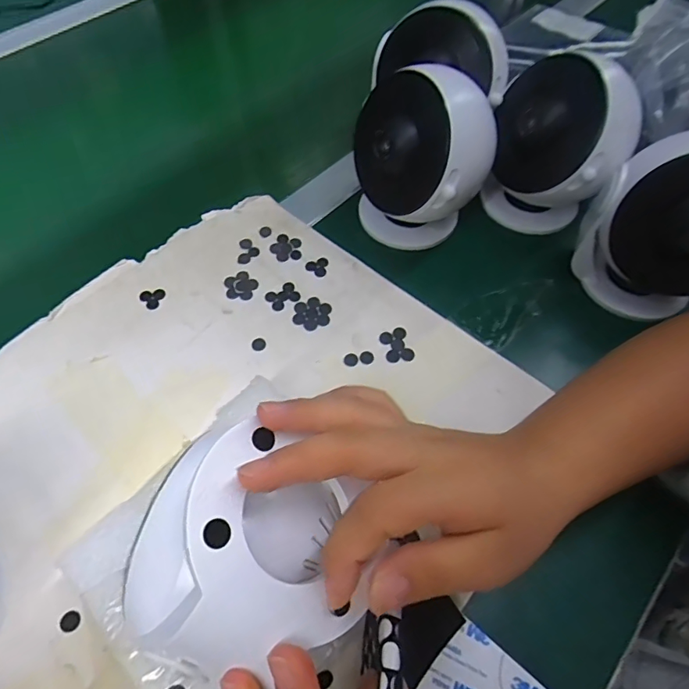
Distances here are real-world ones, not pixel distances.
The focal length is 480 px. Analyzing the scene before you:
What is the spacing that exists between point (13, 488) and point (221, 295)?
0.187m

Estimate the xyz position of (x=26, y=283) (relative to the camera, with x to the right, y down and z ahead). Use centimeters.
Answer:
(-77.5, -15.0, 117.9)

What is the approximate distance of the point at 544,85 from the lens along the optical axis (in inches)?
14.13

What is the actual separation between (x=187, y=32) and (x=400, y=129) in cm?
86.6

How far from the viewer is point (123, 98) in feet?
3.480

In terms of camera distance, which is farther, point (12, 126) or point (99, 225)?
point (99, 225)

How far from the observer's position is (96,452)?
315 mm

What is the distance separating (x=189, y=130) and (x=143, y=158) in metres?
0.133

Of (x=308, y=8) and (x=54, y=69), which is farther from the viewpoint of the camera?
(x=308, y=8)

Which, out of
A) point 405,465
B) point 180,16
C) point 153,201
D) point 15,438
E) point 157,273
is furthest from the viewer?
point 153,201

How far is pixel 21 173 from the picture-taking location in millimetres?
1082

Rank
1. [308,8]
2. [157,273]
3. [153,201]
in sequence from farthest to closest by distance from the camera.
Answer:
[308,8] > [153,201] > [157,273]

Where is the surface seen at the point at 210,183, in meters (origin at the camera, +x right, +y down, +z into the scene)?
(-0.324, -0.390, 1.165)

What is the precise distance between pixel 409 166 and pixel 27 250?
1.142m

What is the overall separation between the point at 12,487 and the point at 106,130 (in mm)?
1032

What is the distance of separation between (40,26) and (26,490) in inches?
24.46

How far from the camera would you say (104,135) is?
1.098 metres

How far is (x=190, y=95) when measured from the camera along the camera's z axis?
41.79 inches

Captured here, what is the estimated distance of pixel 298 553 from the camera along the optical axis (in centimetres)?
19.8

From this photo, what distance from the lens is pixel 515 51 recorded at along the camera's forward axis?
0.455 m

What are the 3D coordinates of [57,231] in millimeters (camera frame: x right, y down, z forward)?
(-693, -273, 1166)

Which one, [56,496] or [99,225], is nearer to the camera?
[56,496]

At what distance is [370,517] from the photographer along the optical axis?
0.175 m
